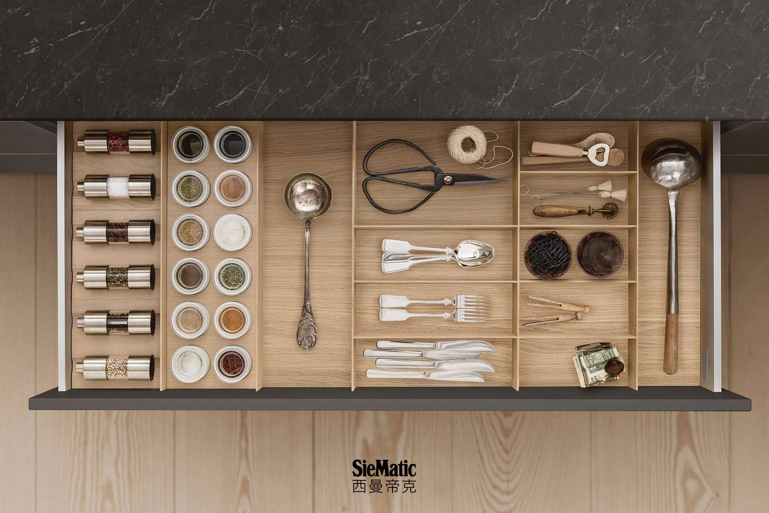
the silver fork seen at [451, 301] length estimate = 19.2 centimeters
the black kitchen scissors - width = 10.9 centimeters
the silver fork seen at [451, 301] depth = 99.3 centimeters
the wooden drawer organizer longest dimension = 111.7 centimeters
approx. length of the large metal ladle seen at [673, 178] = 40.2 centimeters
